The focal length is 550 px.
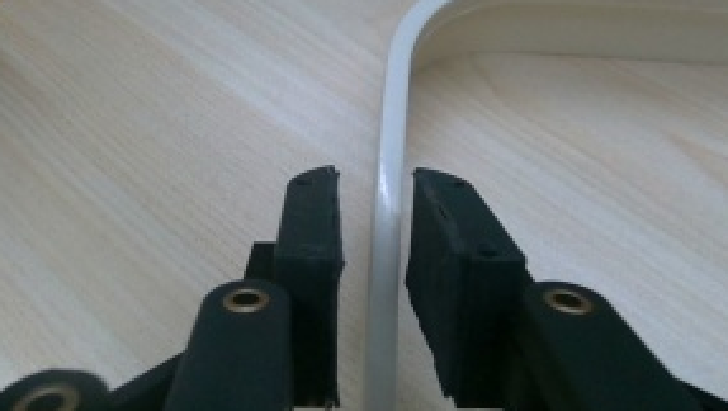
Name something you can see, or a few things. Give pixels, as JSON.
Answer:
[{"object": "white ring", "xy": [386, 254]}]

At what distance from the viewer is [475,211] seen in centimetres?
8.4

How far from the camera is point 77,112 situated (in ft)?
0.532

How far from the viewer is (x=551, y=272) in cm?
14.5

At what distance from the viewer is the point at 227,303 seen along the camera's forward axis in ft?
0.227

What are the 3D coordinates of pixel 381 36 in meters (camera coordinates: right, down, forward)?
(0.006, -0.056, 0.181)

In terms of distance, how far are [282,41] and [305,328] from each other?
4.98 inches

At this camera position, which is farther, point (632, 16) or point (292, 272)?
point (632, 16)

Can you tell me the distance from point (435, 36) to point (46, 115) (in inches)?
4.76

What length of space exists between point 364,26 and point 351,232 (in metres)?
0.080

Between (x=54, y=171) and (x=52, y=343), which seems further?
(x=54, y=171)

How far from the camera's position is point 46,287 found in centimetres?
13.6

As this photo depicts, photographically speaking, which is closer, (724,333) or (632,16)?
(724,333)

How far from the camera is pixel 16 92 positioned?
165 millimetres

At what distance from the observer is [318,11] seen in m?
0.186

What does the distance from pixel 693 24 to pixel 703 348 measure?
9.4 cm

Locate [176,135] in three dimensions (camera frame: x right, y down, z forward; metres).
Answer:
(-0.056, -0.021, 0.160)

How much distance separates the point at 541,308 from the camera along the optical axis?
2.76 inches
